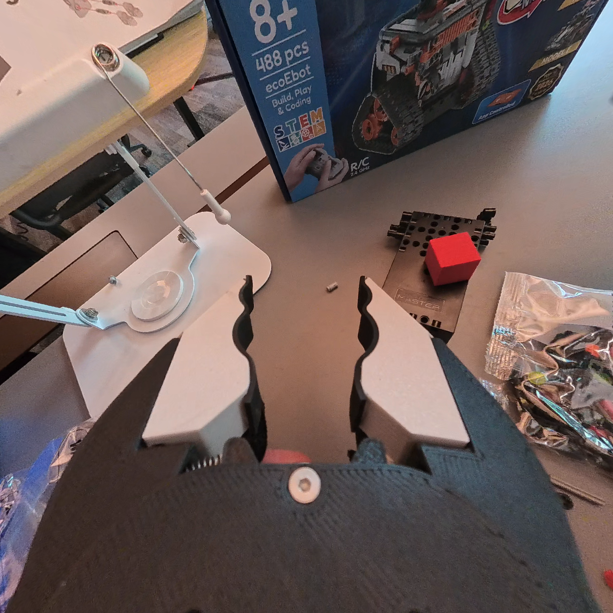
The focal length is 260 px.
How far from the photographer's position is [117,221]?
386mm

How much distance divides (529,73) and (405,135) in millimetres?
126

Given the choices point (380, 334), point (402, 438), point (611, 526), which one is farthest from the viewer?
point (611, 526)

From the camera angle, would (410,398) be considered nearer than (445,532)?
No

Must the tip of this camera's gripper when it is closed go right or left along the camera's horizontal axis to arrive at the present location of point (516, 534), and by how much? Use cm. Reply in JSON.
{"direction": "right", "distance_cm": 3.7}

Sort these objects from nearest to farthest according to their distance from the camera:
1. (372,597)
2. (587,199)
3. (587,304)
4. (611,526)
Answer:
(372,597) < (611,526) < (587,304) < (587,199)

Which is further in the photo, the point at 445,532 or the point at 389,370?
the point at 389,370

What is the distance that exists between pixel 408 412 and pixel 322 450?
14.0 centimetres

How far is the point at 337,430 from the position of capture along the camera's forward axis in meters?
0.187

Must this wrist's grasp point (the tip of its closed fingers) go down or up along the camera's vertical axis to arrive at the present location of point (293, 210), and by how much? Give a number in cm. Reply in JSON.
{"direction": "up", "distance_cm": 9.8}

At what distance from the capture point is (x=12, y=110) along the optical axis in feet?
0.384

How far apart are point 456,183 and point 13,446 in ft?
1.672

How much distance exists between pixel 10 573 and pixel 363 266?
1.093ft

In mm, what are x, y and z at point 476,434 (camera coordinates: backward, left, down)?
(-62, -41, 31)

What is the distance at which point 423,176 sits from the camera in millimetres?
278

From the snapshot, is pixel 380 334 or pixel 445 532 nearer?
pixel 445 532

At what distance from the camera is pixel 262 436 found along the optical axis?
0.196 m

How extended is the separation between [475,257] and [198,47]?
0.710 ft

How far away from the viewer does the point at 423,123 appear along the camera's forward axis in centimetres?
26.7

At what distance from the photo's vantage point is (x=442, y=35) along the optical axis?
0.672 feet

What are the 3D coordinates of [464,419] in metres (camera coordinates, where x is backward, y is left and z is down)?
(-0.065, -0.040, 0.028)

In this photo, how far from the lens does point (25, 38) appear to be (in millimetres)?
124

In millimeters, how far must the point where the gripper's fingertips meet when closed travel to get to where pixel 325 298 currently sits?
90

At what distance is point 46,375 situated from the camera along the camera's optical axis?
28.0cm

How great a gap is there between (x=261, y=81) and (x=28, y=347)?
1.268 ft

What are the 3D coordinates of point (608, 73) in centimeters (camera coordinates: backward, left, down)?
(-27.8, -32.6, -25.2)

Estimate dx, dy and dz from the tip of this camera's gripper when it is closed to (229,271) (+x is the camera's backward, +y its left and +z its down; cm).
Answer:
(-12.9, 8.4, -2.2)
